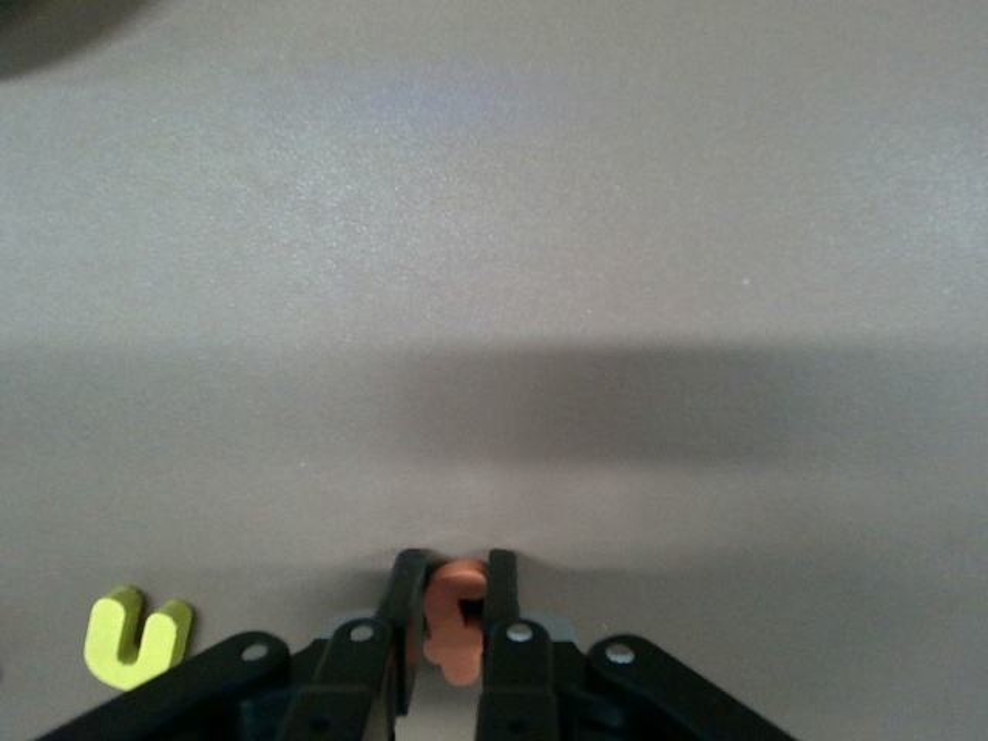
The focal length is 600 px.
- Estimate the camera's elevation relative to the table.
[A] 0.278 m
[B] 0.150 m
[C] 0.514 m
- B
